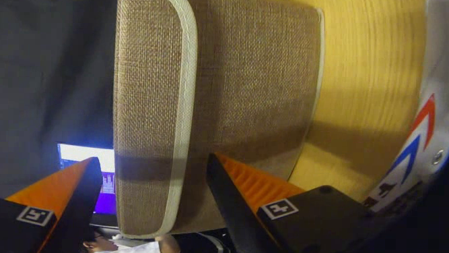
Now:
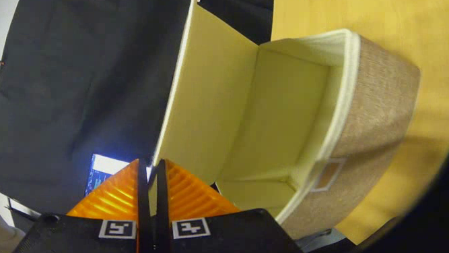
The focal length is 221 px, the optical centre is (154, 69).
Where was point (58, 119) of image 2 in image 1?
[23, 117]
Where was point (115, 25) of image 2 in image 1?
[55, 20]
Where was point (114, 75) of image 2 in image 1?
[62, 68]
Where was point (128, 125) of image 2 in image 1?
[85, 112]
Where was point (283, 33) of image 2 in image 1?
hidden
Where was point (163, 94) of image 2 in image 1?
[109, 78]
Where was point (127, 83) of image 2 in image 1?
[75, 73]
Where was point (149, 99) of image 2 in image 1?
[98, 85]
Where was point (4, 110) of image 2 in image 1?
out of view
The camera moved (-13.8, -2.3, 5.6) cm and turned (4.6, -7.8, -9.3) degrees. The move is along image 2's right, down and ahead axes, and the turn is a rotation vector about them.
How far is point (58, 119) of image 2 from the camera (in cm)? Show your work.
Same point in image 1: (23, 117)
Lens distortion: too large to triangulate
Depth by eye ≈ 123.1 cm
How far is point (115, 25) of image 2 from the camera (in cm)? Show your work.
Same point in image 1: (55, 20)
Lens distortion: too large to triangulate
Depth by eye ≈ 117.8 cm
